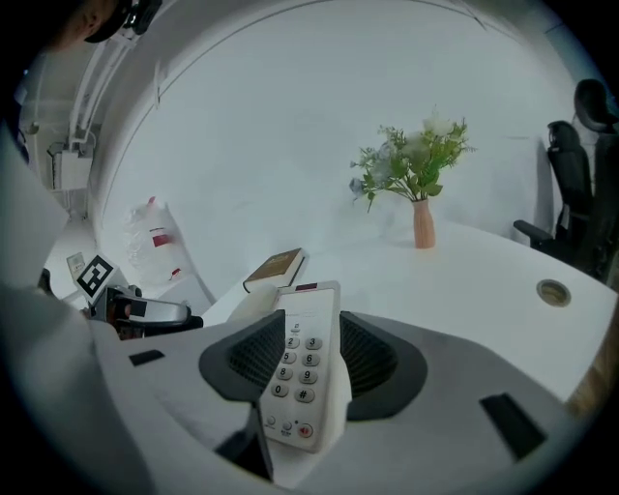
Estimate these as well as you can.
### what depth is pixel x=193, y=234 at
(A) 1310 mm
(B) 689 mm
B

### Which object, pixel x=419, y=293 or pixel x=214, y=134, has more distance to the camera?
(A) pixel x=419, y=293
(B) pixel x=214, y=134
B

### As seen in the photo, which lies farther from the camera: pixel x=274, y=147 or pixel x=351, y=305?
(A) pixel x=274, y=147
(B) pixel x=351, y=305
A

